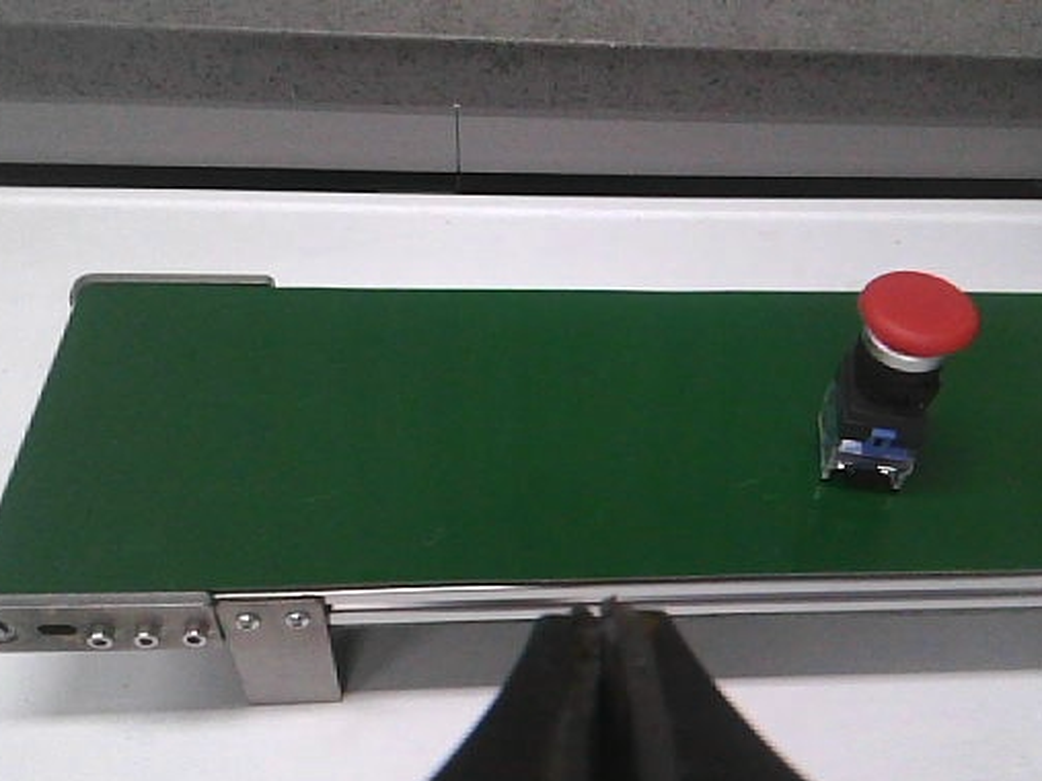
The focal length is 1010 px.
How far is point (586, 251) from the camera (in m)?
0.556
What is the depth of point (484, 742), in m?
0.085
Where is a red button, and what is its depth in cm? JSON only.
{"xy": [915, 313], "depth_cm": 33.5}
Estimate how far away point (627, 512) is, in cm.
35.3
